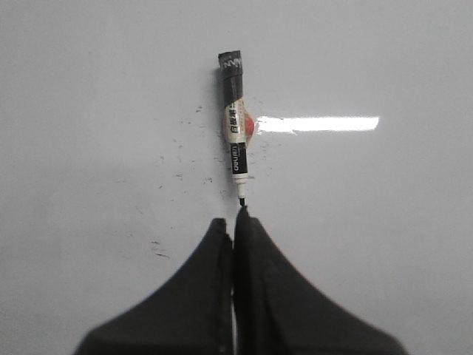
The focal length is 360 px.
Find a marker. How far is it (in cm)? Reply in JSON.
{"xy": [229, 59], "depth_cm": 31.2}
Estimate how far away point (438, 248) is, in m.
0.354
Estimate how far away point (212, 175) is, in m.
0.345
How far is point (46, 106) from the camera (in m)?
0.335
